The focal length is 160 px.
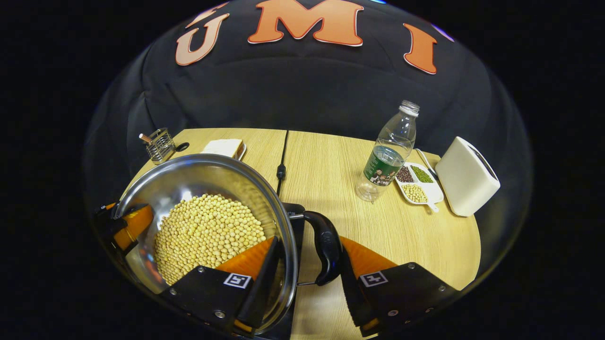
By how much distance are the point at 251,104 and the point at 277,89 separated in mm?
109

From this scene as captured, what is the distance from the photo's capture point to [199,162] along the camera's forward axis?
177 mm

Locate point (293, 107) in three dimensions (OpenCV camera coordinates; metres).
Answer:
(-0.032, -0.246, 0.454)

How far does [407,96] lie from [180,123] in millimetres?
934

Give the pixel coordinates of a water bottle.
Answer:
(390, 156)

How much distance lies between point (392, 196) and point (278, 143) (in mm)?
333

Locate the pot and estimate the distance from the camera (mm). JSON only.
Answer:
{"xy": [189, 179], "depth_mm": 187}

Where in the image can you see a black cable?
(281, 166)

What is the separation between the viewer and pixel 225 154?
302 mm

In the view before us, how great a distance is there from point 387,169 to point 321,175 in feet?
0.496

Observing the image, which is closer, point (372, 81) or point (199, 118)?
point (372, 81)

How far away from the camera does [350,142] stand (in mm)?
456

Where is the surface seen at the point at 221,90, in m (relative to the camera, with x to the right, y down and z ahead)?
(-0.281, -0.321, 0.385)

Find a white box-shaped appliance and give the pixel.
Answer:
(465, 174)

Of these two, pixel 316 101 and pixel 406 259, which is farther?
pixel 316 101

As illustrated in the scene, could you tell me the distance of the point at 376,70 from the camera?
0.324m

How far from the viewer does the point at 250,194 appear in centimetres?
18.0

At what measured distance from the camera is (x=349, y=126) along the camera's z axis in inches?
19.77

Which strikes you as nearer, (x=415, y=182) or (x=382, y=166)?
(x=382, y=166)

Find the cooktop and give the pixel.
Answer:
[297, 222]

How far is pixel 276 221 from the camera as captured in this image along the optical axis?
0.130 meters

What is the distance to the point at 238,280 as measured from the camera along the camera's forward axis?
0.194 feet
